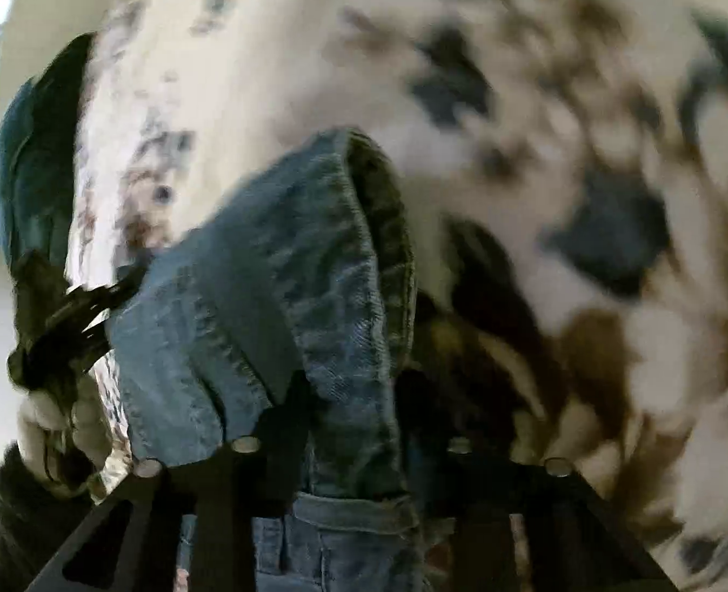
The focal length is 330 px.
**From the camera, how far is the spot at column 609, row 219? In centimetres, please. Return JSON.**
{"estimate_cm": 9.3}

**what depth is the spot at column 359, row 432 at
In centimetres, please. Return JSON.**
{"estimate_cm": 10.2}

**How far away does the spot at column 371, row 73 sit from the point where this was shot? In centimetres, please. Return JSON.**
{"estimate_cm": 13.5}

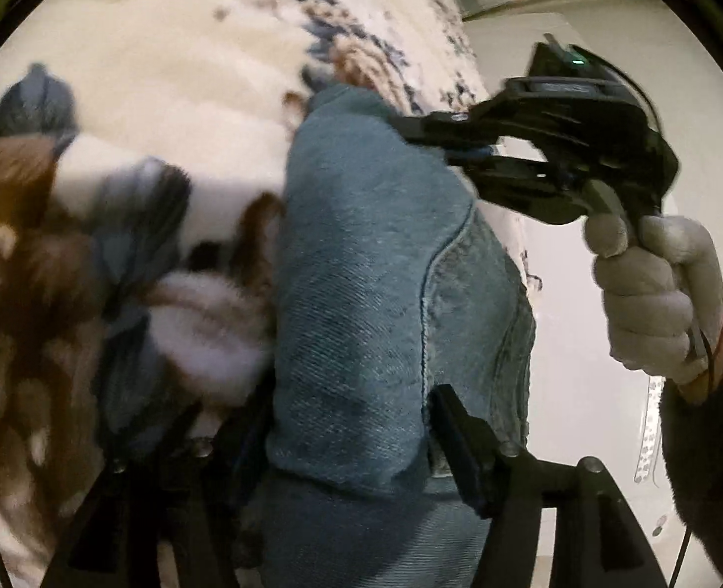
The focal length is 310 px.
**From the camera, how far is the spot at column 466, row 63? In centimetres, please. Return JSON.**
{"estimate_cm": 45.5}

**what depth is the spot at column 372, row 484 at
In centimetres, please. Return JSON.**
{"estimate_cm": 8.0}

**How far away does the spot at column 521, row 210 sit from the point where this was shot? In centimetres, please. Return JSON.**
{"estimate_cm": 17.9}

